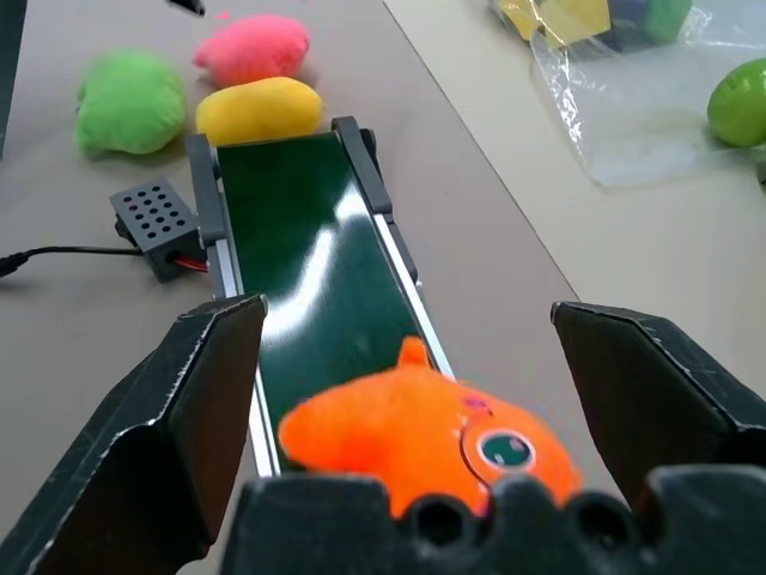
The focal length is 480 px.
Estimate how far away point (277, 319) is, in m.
0.220
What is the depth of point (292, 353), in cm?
21.0
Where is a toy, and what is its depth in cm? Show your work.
Position in the image: (132, 98)
Opposite edges: (80, 103), (184, 103)
Apparent span = 184 - 80 = 104 px
Physical span: about 7.4 cm
Depth = focal length * physical span / apparent span = 480 * 7.4 / 104 = 34.2 cm
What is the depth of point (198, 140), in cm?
29.1
